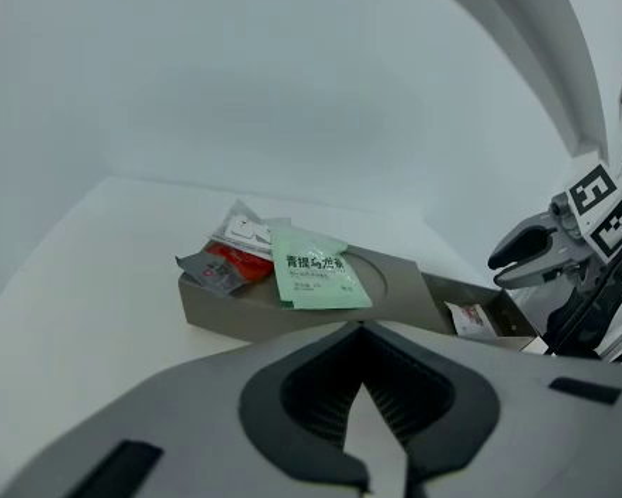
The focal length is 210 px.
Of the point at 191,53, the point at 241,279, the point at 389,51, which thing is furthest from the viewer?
the point at 389,51

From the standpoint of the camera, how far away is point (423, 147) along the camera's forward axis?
444 millimetres

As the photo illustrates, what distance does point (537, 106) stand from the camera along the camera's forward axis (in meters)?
0.38

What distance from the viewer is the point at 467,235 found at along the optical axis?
71.2cm

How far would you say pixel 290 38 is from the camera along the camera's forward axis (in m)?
0.27

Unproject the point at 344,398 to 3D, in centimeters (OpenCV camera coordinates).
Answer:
(1.3, 7.4, 9.5)

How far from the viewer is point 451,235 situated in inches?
27.01

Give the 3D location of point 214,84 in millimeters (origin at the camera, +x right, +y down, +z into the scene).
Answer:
(-183, -274, 303)

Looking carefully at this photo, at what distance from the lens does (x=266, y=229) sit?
210 mm

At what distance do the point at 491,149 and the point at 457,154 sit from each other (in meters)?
0.16

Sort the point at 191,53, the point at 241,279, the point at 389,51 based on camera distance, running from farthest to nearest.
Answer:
the point at 389,51
the point at 191,53
the point at 241,279

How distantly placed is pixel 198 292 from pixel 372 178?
1.442ft

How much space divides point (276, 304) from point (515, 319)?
38.2cm

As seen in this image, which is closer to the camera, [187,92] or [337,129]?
[187,92]

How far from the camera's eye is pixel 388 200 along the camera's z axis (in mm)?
526

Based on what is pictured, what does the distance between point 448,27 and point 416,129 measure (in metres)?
0.26

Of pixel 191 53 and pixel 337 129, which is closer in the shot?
pixel 191 53

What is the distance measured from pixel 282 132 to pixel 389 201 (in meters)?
0.33

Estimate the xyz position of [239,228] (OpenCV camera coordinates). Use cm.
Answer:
(-6.7, -1.8, 20.0)

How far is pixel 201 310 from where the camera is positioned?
0.593 ft

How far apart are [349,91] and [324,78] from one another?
0.06 metres

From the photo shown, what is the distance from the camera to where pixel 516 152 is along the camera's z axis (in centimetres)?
49.5

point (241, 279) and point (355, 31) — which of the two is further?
point (355, 31)
